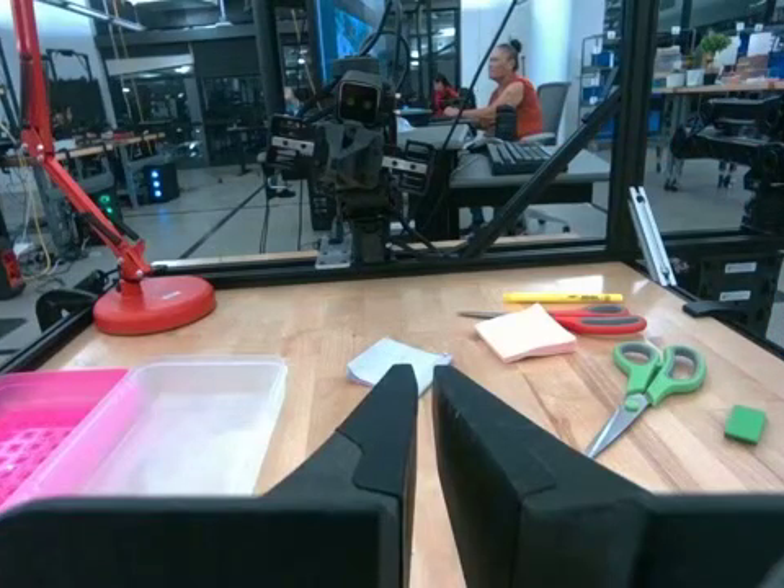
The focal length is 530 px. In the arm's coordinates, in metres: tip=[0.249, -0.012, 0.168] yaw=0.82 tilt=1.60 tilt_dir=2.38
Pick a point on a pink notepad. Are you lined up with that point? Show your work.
Pink notepad: at (523, 334)
Going straight down, the gripper lands: below the image
Offset right in the image ≈ 0.126 m
Offset up in the image ≈ 0.393 m
Image right, in the arm's axes = (cos(yaw), sin(yaw)) = (cos(0.82), sin(0.82)) = (0.682, 0.731)
Image up, in the arm's axes = (-sin(yaw), cos(yaw)) = (-0.731, 0.682)
Move = offset right × image right + offset up × image up = 0.126 × (0.682, 0.731) + 0.393 × (-0.731, 0.682) = (-0.201, 0.360) m
New position = tip + move = (0.249, -0.012) + (-0.201, 0.360) = (0.048, 0.348) m
Distance to move = √((-0.201)² + 0.360²) = 0.412 m
Lined up (within 0.02 m)? 0.412 ≥ 0.02, so no
